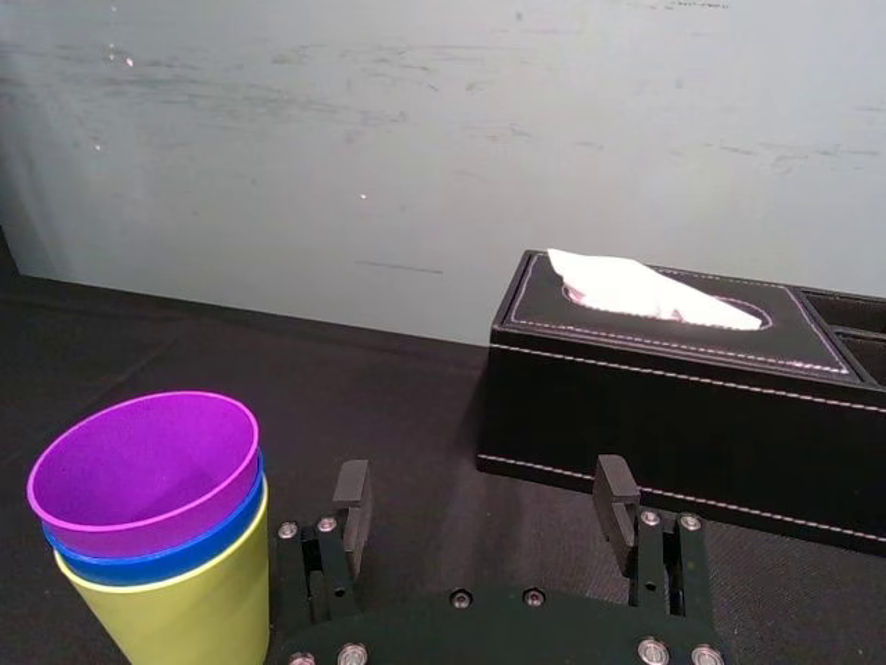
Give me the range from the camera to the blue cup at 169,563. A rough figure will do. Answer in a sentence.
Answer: The scene depth at the blue cup at 169,563 is 15 cm.
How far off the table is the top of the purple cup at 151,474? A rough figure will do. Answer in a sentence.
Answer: The top of the purple cup at 151,474 is 11 cm above the table.
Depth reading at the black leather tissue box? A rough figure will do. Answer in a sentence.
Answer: The camera sees the black leather tissue box at a depth of 26 cm.
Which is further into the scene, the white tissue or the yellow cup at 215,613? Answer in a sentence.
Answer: From the camera's viewpoint, the farther of the white tissue and the yellow cup at 215,613 is the white tissue.
